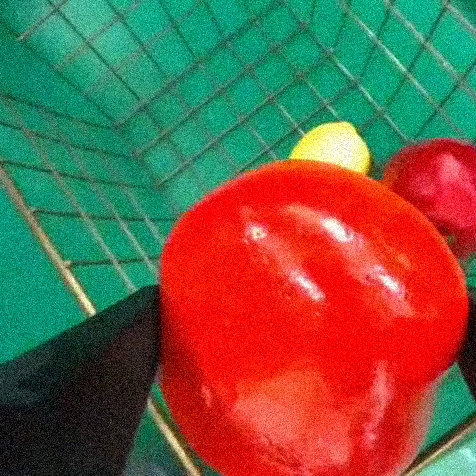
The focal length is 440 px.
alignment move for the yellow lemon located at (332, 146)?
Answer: 2.1 centimetres to the right / 1.7 centimetres up
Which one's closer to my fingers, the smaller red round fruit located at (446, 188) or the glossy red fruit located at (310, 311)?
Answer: The glossy red fruit
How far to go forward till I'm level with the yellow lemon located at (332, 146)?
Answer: 15.6 centimetres
